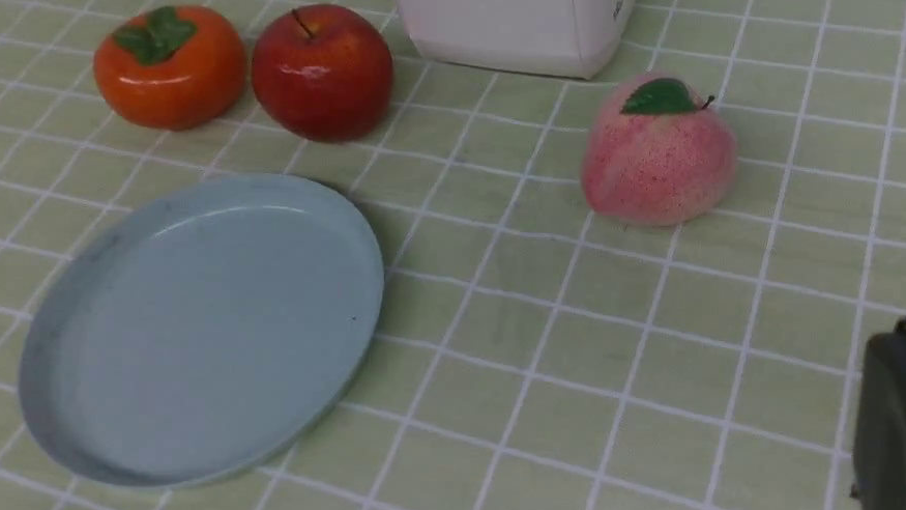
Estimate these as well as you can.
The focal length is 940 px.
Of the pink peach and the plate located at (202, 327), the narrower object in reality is the pink peach.
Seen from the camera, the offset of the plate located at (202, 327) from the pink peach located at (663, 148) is 23.8 centimeters to the left, 9.3 centimeters down and 4.9 centimeters forward.
